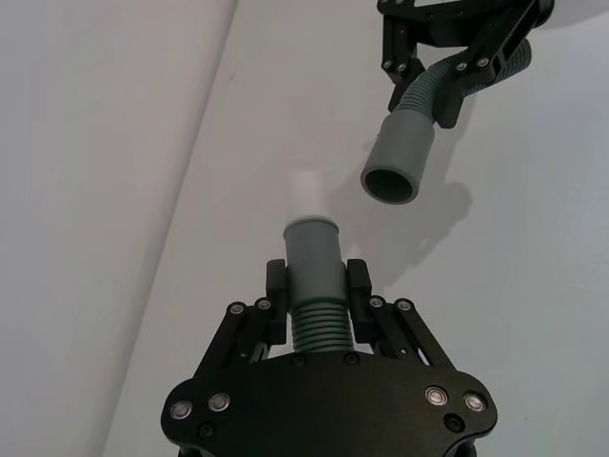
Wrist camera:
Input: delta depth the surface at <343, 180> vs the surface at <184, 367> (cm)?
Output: 4.9 cm
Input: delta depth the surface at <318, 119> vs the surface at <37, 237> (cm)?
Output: 10.2 cm
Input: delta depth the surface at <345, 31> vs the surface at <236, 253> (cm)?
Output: 10.1 cm
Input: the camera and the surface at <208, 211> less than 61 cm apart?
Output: Yes
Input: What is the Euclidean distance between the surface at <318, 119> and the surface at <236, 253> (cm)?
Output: 16.8 cm
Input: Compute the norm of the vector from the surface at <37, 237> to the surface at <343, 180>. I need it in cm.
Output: 26.1 cm
